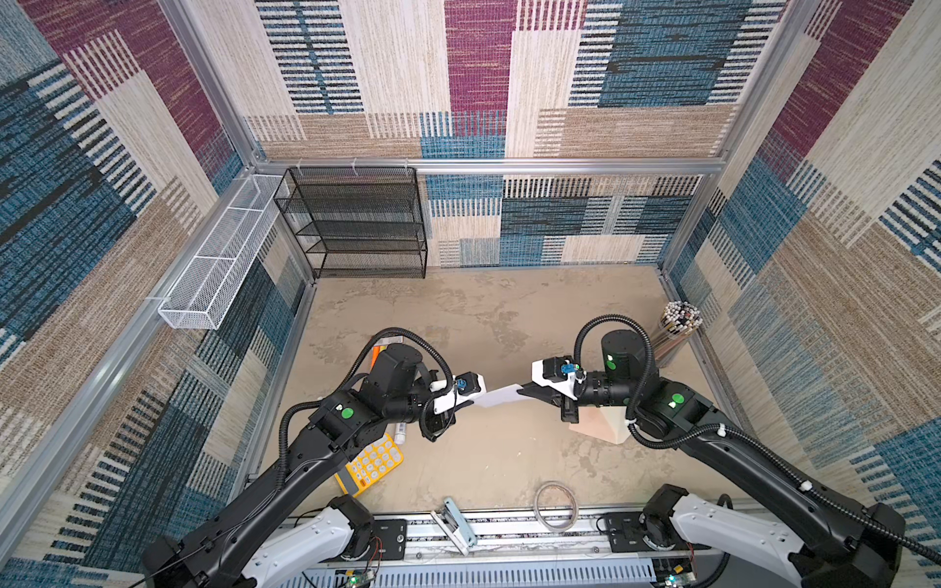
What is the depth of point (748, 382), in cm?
90.8
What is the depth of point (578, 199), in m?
1.078
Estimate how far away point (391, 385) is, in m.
0.542
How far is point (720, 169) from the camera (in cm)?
94.0
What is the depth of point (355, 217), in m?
1.108
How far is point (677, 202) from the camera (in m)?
1.081
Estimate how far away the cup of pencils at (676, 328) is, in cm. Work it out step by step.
Real size: about 14.5 cm
Opposite edges: (663, 354), (688, 302)
Size in the image = sqrt((688 - 663)^2 + (354 - 302)^2) = 58 px
Focal length: about 370 px
Distance from the camera = focal length * real size / size in the image = 370 * 14.5 / 58 = 92.5 cm
